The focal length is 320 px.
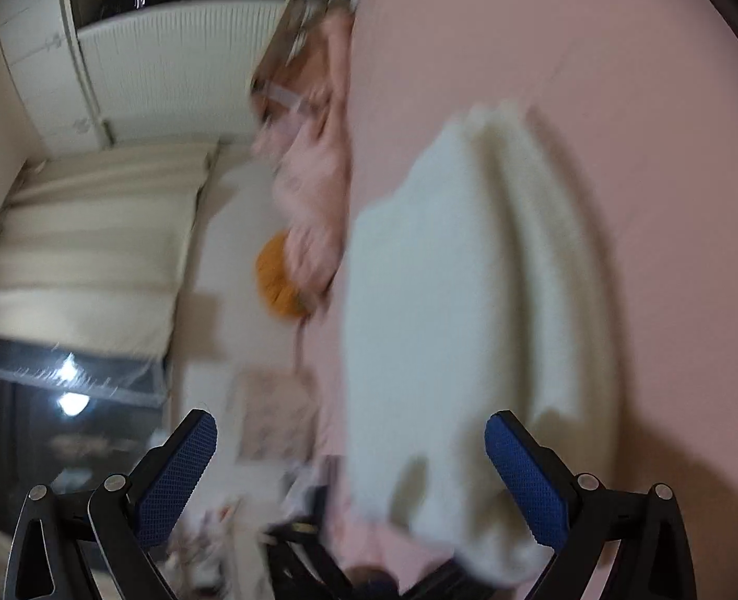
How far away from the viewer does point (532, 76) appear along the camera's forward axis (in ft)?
0.46

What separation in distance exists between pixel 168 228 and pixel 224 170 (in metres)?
0.49

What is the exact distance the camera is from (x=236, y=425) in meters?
0.83

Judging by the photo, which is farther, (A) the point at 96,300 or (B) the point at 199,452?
(A) the point at 96,300

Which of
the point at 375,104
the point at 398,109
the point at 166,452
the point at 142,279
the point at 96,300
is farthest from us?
the point at 142,279

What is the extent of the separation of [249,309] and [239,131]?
1083mm

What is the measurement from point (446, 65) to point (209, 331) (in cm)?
130.1

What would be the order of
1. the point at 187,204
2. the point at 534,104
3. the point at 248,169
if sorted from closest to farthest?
the point at 534,104, the point at 187,204, the point at 248,169

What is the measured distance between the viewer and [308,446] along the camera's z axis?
906 mm

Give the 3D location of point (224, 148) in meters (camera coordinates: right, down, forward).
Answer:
(-0.852, -0.937, 1.651)

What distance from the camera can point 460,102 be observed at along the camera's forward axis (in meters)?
0.22

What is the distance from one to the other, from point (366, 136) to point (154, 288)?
3.813ft

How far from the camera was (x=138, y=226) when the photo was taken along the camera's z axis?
127.3 centimetres

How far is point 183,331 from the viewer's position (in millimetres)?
1203

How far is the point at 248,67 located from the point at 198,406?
5.191 ft

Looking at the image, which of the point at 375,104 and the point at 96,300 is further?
the point at 96,300

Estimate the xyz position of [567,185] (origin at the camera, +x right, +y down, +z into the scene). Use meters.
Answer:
(0.095, -0.056, 0.124)

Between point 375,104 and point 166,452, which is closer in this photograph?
point 166,452

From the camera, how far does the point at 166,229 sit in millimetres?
1320

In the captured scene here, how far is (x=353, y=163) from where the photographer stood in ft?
2.06

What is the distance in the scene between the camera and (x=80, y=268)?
108.9 cm

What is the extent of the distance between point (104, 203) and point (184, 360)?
40.73 inches

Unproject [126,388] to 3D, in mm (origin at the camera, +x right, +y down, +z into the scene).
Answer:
(-1021, 358, 1035)
